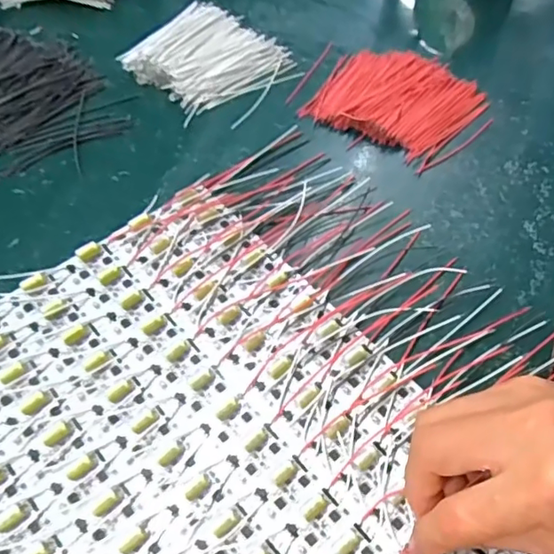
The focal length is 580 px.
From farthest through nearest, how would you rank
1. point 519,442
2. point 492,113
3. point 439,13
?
point 439,13 > point 492,113 > point 519,442

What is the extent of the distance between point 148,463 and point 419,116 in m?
0.290

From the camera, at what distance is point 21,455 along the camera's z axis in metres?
0.295

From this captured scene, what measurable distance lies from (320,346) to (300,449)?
59 mm

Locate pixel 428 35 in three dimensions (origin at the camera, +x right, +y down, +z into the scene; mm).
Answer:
(156, -244, 590)

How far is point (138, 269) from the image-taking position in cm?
35.8

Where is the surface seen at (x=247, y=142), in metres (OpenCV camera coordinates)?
(-0.019, -0.093, 0.418)

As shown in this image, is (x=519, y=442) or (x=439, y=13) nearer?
(x=519, y=442)

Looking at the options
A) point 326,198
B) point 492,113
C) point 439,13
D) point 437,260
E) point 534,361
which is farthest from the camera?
point 439,13

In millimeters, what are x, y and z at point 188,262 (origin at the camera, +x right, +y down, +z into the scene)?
(-51, -8, 356)

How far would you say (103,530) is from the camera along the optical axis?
271 millimetres

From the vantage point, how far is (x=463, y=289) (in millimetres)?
333

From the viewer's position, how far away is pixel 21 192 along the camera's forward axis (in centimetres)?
40.1

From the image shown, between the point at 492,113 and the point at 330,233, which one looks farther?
the point at 492,113

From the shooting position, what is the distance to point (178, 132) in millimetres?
425

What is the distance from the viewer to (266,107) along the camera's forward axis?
43.6 cm

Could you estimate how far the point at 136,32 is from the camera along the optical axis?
49.5 cm

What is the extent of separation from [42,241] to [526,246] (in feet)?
0.979

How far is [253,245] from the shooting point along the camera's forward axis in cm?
36.3

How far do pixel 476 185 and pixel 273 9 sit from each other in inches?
9.50

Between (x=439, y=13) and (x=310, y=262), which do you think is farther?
(x=439, y=13)

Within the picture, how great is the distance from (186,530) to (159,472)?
3.2 cm

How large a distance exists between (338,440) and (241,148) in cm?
22.2
